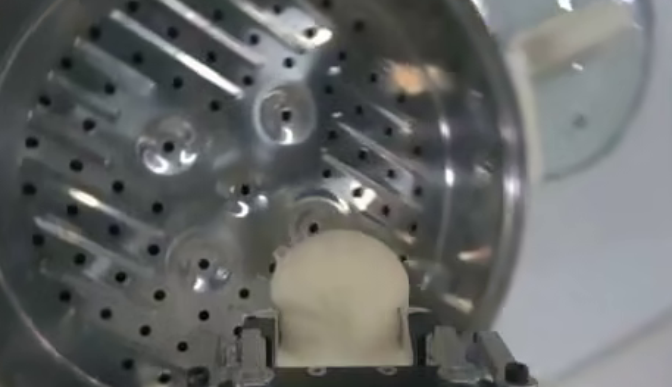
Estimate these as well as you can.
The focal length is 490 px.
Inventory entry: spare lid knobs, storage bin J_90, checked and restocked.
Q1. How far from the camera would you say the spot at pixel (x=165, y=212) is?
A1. That's 280 mm.

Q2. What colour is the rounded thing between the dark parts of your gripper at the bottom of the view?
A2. Cream or off-white

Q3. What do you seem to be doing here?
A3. Reaching into a metal steamer

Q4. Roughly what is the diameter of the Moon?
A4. About 3,474 km

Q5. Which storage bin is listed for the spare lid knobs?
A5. J_90

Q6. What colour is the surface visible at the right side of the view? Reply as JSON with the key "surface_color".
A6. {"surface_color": "white"}

